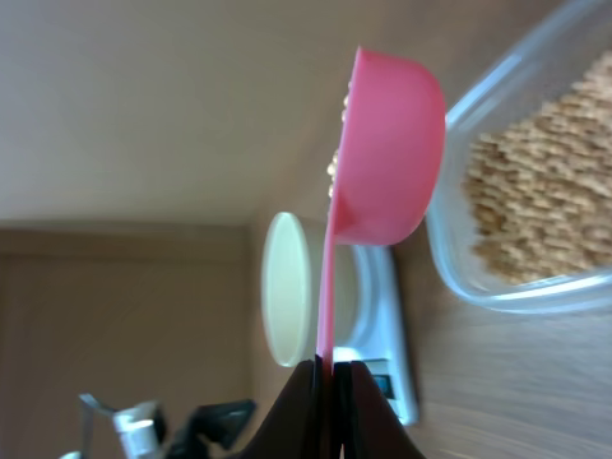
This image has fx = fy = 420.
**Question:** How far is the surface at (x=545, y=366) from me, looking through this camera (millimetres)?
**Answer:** About 250 millimetres

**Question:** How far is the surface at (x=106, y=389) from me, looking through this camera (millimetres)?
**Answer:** About 1054 millimetres

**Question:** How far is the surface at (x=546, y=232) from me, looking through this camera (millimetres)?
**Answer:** About 203 millimetres

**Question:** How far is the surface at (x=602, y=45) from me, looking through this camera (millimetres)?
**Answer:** About 171 millimetres

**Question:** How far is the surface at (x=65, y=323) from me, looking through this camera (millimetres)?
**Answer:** About 1063 millimetres

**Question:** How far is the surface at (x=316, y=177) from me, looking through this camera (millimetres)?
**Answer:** About 676 millimetres

